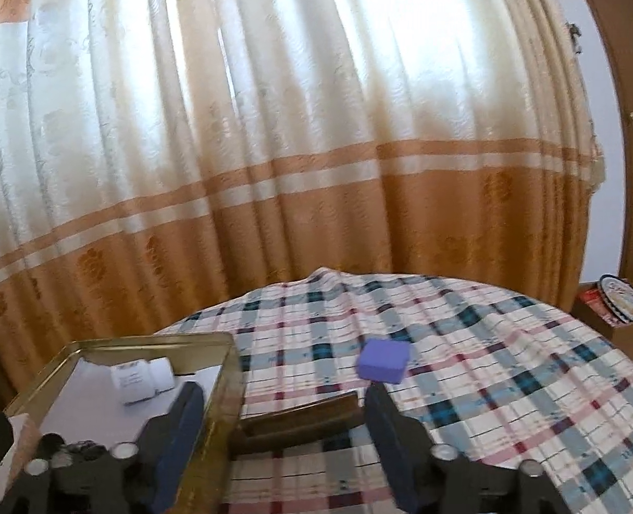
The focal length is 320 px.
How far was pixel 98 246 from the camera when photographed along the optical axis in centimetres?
59.8

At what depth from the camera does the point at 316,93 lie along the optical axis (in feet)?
1.710

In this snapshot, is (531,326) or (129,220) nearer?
(531,326)

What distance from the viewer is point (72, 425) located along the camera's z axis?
0.625 feet

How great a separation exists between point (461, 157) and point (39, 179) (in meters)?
0.910

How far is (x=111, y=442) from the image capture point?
0.183m

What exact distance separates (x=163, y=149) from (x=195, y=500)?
60.4 cm

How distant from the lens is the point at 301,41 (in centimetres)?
48.7

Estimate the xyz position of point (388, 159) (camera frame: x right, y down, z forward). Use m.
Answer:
(0.138, -0.188, 0.582)

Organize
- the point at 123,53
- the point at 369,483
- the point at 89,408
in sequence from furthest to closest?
the point at 123,53 > the point at 89,408 > the point at 369,483

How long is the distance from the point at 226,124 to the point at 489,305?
0.507 meters

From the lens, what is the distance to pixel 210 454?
0.495 feet

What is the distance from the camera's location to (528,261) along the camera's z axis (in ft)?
2.114

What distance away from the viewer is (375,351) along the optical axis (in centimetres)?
26.1

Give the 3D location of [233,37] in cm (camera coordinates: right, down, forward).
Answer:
(-13.7, -41.4, 47.8)

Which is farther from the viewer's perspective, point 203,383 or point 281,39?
point 281,39

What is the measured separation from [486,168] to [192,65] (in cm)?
66.4

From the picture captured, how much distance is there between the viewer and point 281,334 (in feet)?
1.095

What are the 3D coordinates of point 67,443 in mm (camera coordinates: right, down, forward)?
(-206, 149, 171)

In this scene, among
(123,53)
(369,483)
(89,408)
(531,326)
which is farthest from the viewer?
(123,53)

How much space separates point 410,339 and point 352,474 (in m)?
0.159

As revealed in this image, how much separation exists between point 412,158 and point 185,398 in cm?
57.9

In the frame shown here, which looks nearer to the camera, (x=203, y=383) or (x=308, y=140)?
(x=203, y=383)
